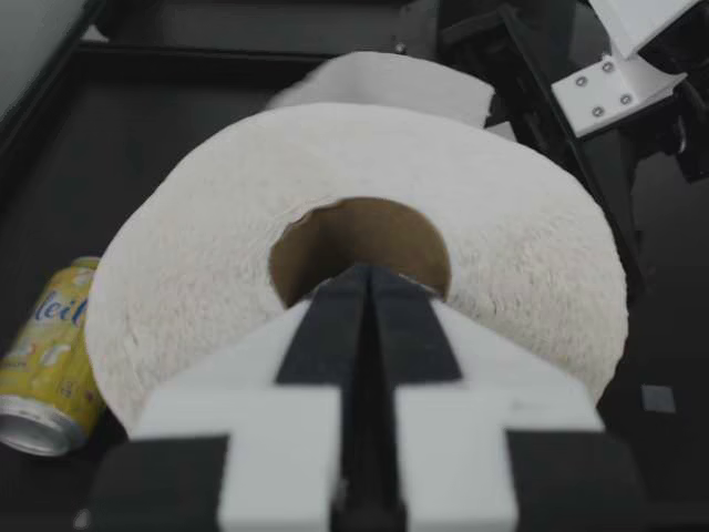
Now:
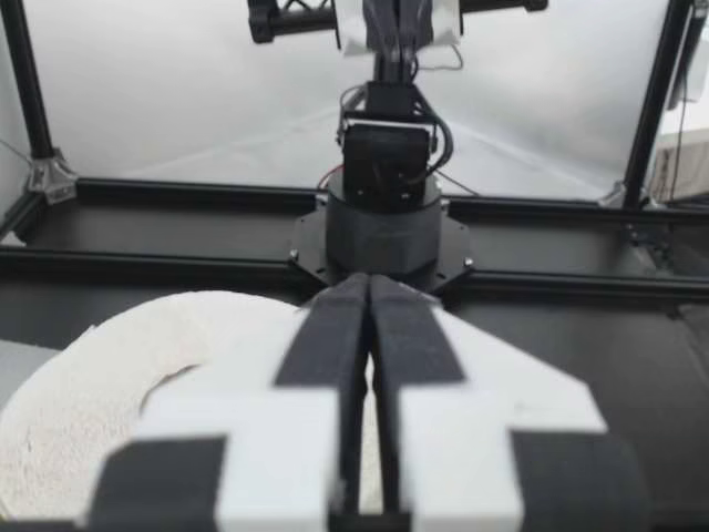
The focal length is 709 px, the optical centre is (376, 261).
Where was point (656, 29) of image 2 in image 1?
out of view
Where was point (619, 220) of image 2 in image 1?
out of view
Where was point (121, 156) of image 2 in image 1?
out of view
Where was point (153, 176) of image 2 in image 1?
out of view
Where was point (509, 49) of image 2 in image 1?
out of view
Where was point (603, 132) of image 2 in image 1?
out of view
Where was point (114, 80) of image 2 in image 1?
out of view
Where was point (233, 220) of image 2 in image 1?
out of view
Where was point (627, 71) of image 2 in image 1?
out of view
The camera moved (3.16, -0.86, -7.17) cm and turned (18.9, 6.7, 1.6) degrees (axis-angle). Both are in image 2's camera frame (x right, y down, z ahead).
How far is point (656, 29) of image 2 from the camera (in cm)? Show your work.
In image 1: out of view, so can't triangulate
Depth ≈ 76.2 cm
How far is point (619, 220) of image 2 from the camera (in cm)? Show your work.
In image 1: out of view, so can't triangulate
Depth ≈ 79.9 cm
